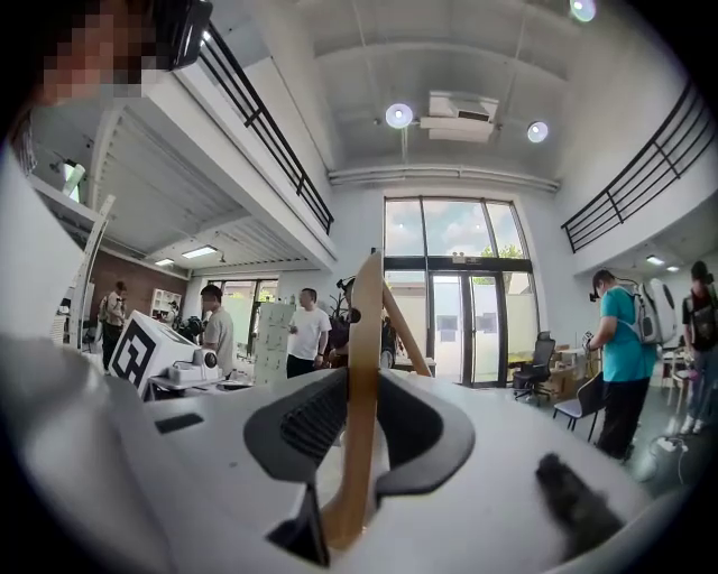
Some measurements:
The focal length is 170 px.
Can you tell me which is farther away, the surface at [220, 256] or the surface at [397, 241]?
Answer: the surface at [397, 241]
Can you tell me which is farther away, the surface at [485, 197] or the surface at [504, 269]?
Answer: the surface at [485, 197]
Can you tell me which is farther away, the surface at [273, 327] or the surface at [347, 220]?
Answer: the surface at [347, 220]
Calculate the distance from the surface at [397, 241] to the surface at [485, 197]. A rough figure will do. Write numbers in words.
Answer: two hundred eighty-three centimetres
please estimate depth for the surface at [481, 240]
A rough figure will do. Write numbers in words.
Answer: three hundred fifty-four centimetres
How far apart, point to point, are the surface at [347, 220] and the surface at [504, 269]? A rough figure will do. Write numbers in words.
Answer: three hundred eighty-seven centimetres
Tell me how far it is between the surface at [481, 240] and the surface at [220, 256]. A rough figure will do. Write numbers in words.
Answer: five hundred eighty-one centimetres
